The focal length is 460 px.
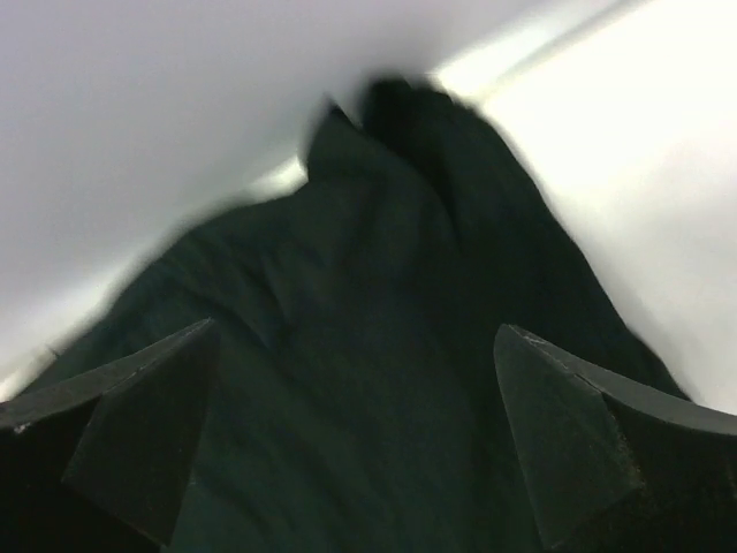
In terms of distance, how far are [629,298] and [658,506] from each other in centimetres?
14.7

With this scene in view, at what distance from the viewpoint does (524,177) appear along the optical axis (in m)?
0.213

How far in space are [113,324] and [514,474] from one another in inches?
11.85

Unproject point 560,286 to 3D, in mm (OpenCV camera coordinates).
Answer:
(89, 5, 207)

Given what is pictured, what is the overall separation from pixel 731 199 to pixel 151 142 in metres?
0.250

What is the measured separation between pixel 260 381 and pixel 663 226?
0.776ft

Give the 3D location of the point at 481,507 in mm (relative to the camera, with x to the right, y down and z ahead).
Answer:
(59, 118, 228)

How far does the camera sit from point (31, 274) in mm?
307

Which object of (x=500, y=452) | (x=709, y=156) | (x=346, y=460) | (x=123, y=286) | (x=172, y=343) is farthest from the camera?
(x=123, y=286)

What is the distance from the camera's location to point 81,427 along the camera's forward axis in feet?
0.248

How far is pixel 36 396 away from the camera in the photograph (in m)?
0.083

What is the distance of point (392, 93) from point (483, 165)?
0.207ft

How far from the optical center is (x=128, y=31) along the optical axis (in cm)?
14.8

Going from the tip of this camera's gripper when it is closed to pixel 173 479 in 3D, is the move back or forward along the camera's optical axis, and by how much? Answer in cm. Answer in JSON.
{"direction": "back", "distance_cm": 3.6}

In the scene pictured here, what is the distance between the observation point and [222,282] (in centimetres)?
29.8

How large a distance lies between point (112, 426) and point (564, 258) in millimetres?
187

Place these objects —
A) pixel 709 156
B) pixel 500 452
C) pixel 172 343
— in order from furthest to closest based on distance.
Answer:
1. pixel 500 452
2. pixel 709 156
3. pixel 172 343

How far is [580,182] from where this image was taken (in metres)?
0.204

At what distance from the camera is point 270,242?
0.279 m

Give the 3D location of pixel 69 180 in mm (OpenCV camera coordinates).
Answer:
(-143, -46, 216)

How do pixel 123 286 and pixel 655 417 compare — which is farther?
pixel 123 286

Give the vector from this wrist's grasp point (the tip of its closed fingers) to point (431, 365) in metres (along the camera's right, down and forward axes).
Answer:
(0.037, 0.029, 0.089)

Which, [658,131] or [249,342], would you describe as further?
[249,342]

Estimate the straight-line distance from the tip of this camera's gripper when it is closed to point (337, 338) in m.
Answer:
0.117

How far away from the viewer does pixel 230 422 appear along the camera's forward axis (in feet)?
1.004

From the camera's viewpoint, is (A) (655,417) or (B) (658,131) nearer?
(A) (655,417)

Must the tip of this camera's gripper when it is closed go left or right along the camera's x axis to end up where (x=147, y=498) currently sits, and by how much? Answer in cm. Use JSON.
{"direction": "left", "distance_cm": 4.6}
